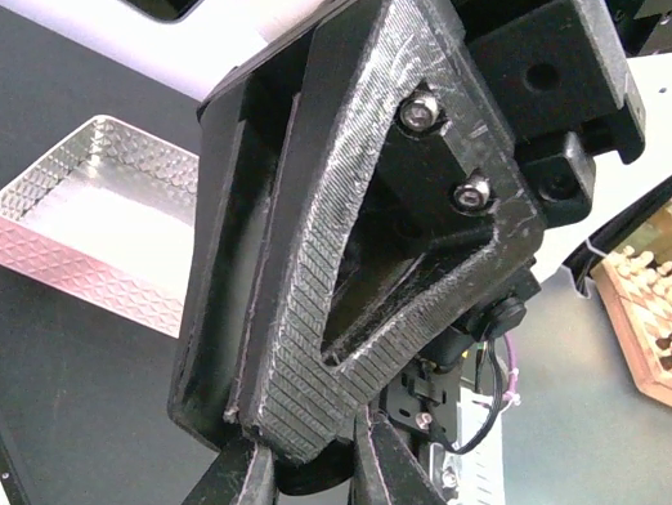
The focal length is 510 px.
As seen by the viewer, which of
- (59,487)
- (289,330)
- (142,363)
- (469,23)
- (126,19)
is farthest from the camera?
(126,19)

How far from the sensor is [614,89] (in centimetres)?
10.0

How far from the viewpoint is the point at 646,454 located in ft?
1.792

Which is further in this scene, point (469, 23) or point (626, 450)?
point (626, 450)

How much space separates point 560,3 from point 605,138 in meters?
0.035

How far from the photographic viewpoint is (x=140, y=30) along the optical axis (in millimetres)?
665

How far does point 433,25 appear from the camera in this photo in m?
0.090

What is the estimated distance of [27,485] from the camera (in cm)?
26.6

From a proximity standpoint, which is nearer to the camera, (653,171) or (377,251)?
(377,251)

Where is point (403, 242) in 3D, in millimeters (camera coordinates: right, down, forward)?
(16, -2, 118)

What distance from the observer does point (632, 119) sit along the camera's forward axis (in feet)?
0.350

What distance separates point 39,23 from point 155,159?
31.0cm

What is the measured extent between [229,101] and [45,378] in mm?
295

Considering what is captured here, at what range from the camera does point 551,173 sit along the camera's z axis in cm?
10.8

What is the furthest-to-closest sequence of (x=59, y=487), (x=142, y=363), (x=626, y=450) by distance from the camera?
(x=626, y=450), (x=142, y=363), (x=59, y=487)

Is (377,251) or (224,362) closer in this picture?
(224,362)

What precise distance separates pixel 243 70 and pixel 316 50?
33 millimetres

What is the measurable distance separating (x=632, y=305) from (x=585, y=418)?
232 millimetres

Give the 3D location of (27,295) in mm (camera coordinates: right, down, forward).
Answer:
(-229, 32, 362)

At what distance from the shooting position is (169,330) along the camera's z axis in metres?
0.387

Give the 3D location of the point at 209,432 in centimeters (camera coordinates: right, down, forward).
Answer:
(-2.2, 3.1, 8.4)

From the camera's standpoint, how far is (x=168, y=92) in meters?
0.646

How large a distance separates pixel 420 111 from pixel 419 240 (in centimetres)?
3.2
